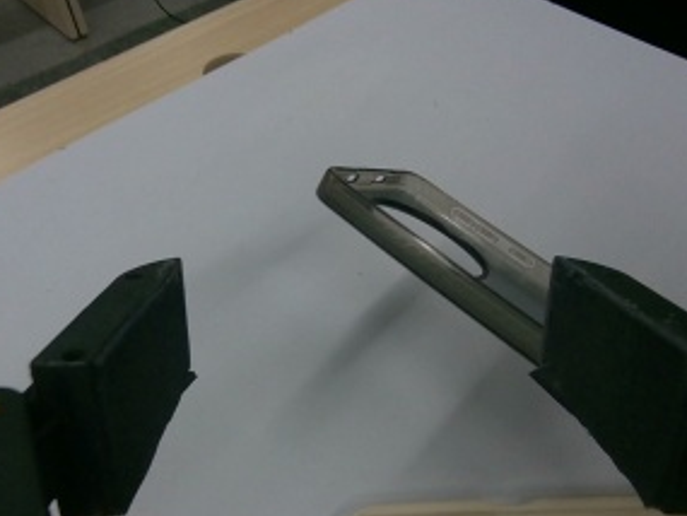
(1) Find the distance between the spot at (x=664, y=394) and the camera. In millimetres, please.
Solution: 72 millimetres
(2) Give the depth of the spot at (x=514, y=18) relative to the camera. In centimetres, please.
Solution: 44.7 centimetres
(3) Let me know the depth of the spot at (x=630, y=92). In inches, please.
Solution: 15.4 inches
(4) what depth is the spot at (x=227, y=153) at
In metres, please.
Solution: 0.335 metres
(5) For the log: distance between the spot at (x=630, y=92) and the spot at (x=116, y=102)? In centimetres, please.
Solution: 38.5 centimetres
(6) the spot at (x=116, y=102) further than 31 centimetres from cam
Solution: yes
